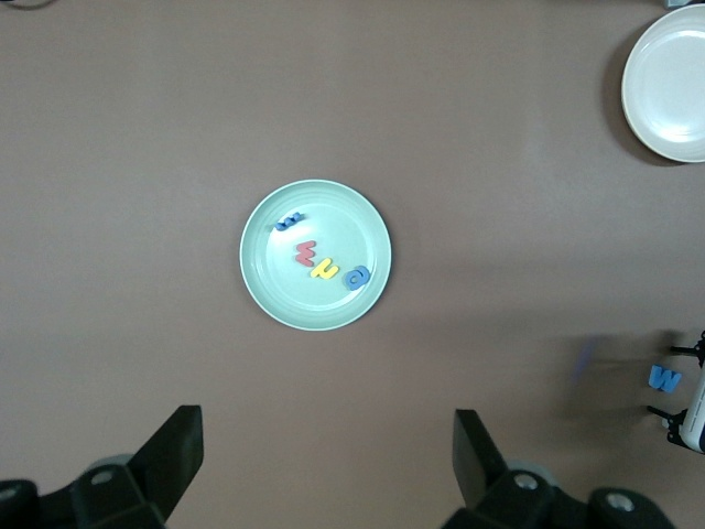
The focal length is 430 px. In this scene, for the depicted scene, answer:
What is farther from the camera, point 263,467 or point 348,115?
point 263,467

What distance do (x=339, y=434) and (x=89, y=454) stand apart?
1.184 ft

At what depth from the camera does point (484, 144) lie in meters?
0.581

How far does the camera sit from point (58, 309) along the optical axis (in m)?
0.591

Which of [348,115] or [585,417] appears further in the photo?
[585,417]

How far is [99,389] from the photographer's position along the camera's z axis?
23.67 inches

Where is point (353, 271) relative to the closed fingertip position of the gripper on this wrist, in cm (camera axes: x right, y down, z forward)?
(0.6, -5.9, 41.7)

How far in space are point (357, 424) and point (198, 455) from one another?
49.0 cm

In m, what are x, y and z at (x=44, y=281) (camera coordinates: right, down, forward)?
(-0.433, 0.017, 0.588)

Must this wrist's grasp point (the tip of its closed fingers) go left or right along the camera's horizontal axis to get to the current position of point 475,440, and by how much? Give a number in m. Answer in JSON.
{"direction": "right", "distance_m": 0.046}

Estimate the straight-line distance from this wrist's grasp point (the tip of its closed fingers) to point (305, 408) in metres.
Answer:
0.467

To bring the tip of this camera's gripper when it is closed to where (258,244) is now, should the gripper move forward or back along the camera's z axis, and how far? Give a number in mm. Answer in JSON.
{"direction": "forward", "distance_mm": 409}

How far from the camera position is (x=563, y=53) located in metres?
0.573

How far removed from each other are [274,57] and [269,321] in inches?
14.05

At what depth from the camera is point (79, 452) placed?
608mm

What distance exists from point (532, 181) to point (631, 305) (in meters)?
0.228

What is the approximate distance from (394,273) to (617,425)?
1.294 ft

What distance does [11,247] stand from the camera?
583 millimetres

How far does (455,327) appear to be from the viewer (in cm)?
59.9

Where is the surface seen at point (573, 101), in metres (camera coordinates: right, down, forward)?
(0.297, -0.228, 0.578)

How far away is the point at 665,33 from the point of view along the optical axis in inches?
22.13

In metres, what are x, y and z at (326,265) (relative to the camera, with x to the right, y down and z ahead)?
(-0.040, -0.006, 0.580)

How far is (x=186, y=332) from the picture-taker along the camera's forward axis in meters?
0.596

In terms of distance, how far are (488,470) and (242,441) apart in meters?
0.567
